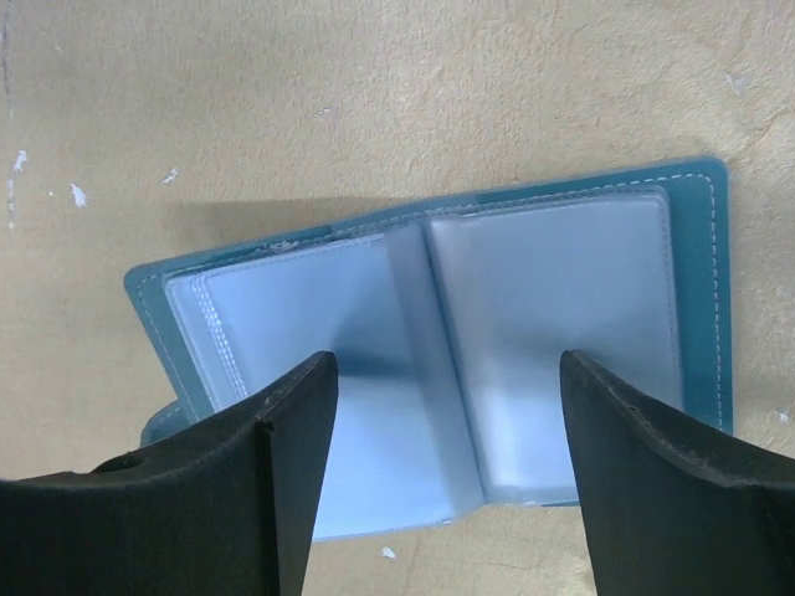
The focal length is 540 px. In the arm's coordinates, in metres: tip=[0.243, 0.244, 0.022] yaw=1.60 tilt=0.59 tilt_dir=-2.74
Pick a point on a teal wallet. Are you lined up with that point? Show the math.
Teal wallet: at (445, 288)
Going straight down, the gripper lands at: (454, 351)
Gap right in the image ≈ -0.002 m
Gap up in the image ≈ 0.019 m
Image right, in the arm's axes = (cos(yaw), sin(yaw)) = (cos(1.60), sin(1.60)) = (-0.029, 1.000)
Image up, in the arm's axes = (-sin(yaw), cos(yaw)) = (-1.000, -0.029)
Move = gap right * image right + gap up * image up = -0.002 * (-0.029, 1.000) + 0.019 * (-1.000, -0.029) = (-0.019, -0.003) m
Target = tip + move = (0.243, 0.244) + (-0.019, -0.003) = (0.224, 0.241) m
Length of the move = sqrt((-0.019)^2 + (-0.003)^2) = 0.019 m
Lined up (within 0.02 m)? 0.019 < 0.02, so yes
